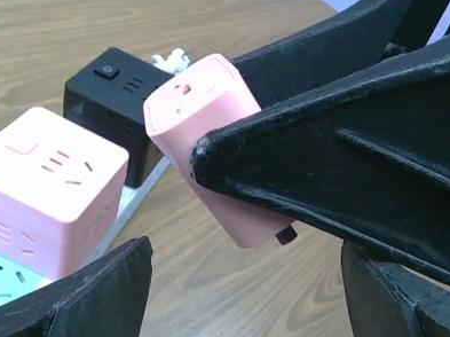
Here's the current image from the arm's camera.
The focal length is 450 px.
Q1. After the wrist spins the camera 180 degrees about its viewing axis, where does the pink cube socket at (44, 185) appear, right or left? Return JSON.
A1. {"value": "right"}

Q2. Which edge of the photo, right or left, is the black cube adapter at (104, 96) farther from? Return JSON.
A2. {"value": "right"}

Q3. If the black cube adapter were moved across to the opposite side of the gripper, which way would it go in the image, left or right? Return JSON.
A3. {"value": "right"}

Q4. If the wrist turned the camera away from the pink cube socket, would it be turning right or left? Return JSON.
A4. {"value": "right"}

